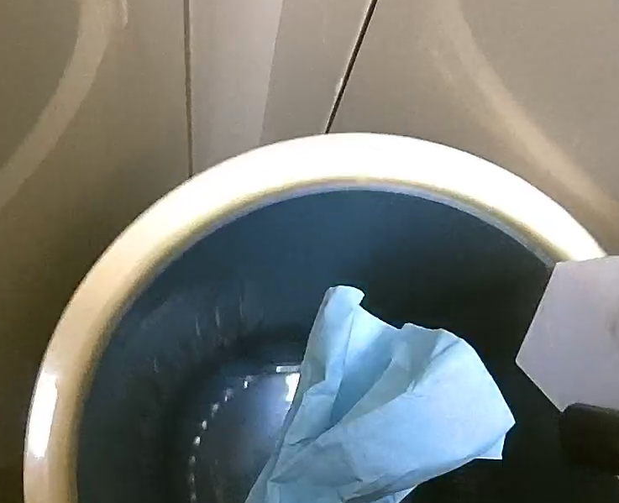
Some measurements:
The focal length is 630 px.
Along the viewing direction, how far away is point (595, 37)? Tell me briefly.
20.8 centimeters, roughly.
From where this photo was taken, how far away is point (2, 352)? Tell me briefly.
Its depth is about 25.6 centimeters.
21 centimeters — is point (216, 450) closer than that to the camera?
nope
